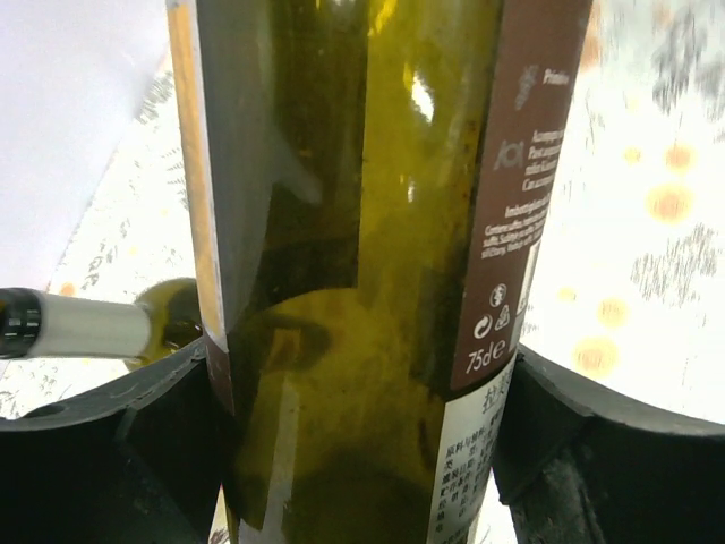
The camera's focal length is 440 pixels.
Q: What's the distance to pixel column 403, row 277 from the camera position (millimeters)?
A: Roughly 66 millimeters.
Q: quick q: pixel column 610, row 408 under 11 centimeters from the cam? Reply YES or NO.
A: YES.
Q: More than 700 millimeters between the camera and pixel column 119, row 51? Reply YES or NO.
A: NO.
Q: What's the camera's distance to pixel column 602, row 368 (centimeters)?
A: 36.7 centimeters, roughly.
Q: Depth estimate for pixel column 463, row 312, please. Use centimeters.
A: 7.0 centimeters.
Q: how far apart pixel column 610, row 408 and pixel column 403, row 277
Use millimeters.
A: It comes to 46 millimeters.
